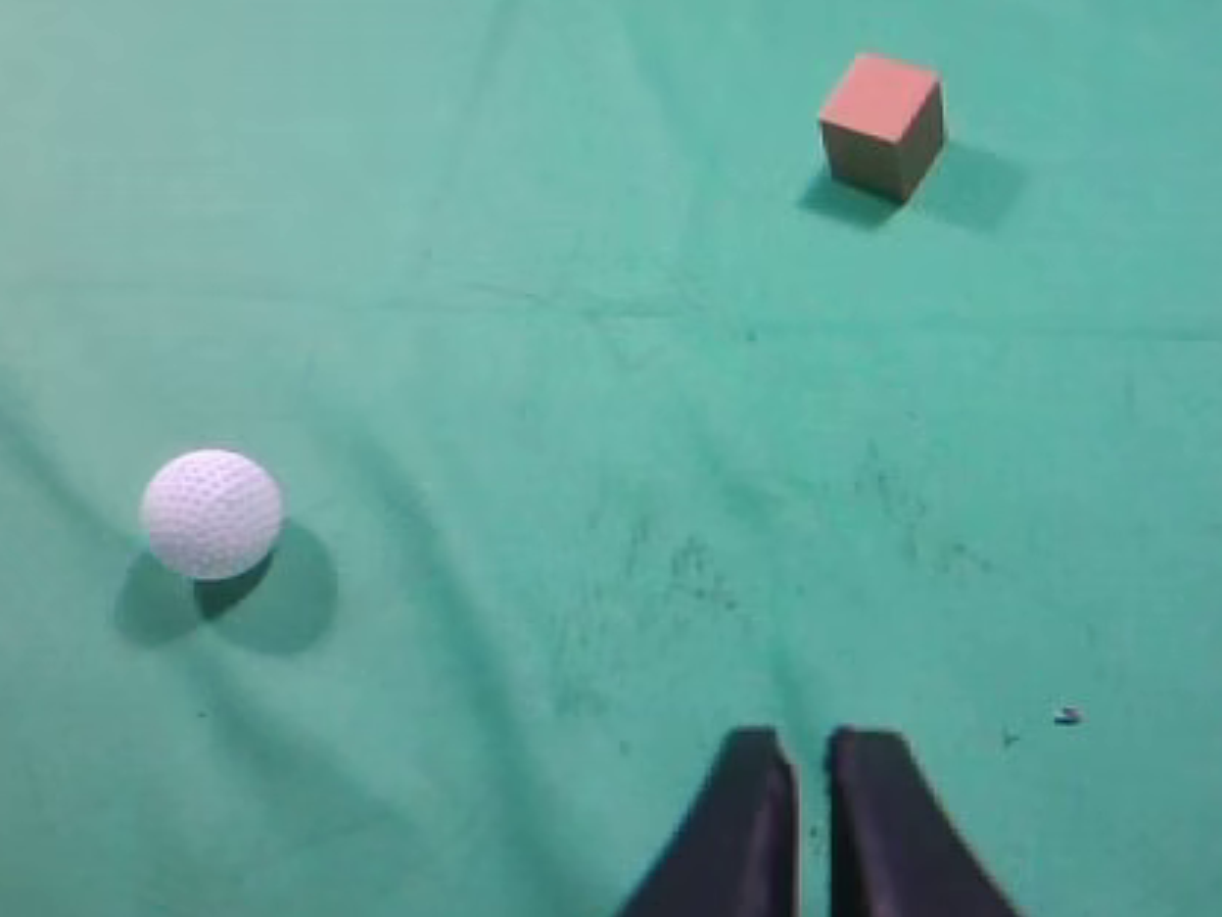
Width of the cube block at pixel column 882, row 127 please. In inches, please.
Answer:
1.7
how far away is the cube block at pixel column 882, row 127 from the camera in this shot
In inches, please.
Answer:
18.1
